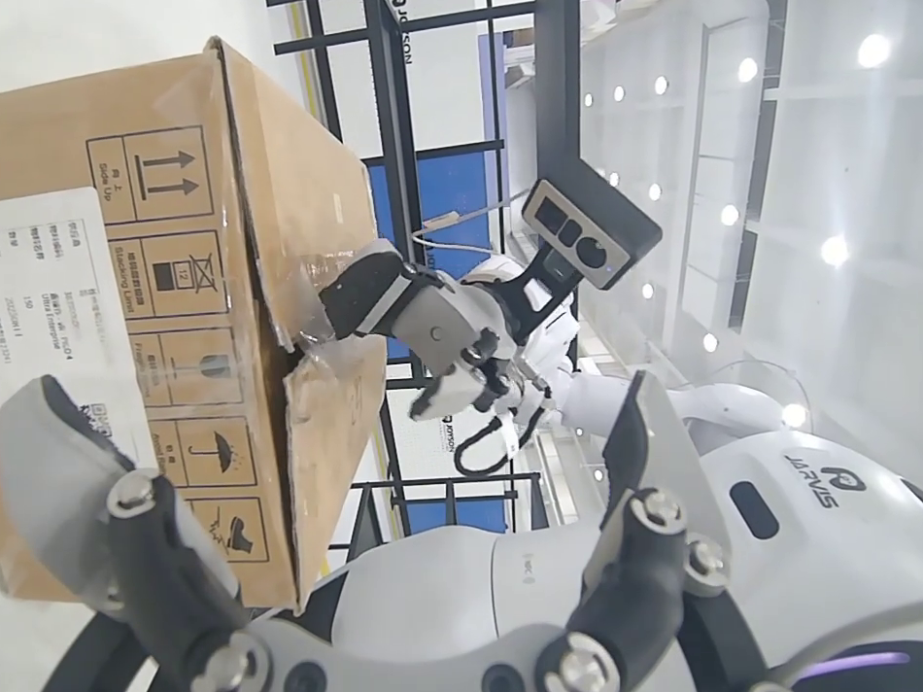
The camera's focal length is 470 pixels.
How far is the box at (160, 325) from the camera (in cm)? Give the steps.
True size ≈ 18.6 cm
Opposite edges: (102, 74), (207, 528)
Size in pixels = √((207 - 102)² + (528 - 74)²) = 466 px
Distance from the camera = focal length · true size / size in pixels = 470 · 18.6 / 466 = 18.8 cm
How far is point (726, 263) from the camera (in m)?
5.395
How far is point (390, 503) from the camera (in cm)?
337.1
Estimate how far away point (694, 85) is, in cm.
532.6
